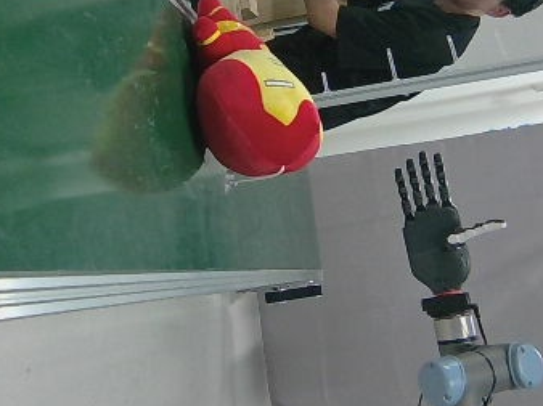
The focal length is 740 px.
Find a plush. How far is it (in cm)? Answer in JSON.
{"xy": [261, 125], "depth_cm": 68.6}
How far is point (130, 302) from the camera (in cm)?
47.5
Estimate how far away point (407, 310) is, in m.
1.731
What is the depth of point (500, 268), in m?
1.678
